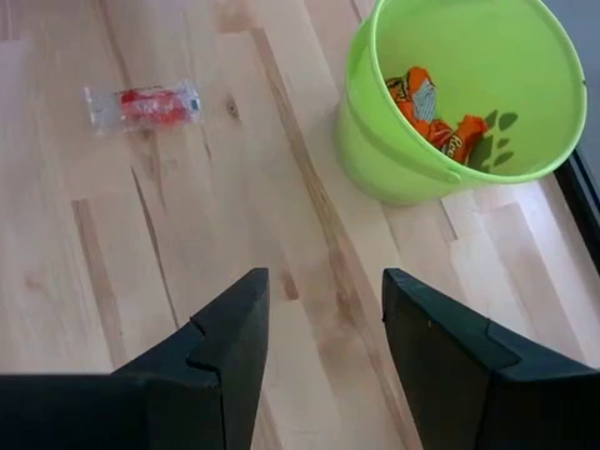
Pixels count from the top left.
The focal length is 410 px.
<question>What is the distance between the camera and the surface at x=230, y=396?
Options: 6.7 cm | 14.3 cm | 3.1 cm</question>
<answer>6.7 cm</answer>
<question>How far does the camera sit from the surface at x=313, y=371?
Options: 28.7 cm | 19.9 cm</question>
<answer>28.7 cm</answer>
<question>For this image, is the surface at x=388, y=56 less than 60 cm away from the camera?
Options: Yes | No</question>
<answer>Yes</answer>
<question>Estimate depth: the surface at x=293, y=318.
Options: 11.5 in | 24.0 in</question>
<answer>11.5 in</answer>
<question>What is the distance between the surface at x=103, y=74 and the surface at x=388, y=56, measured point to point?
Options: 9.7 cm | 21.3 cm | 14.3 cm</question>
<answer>21.3 cm</answer>
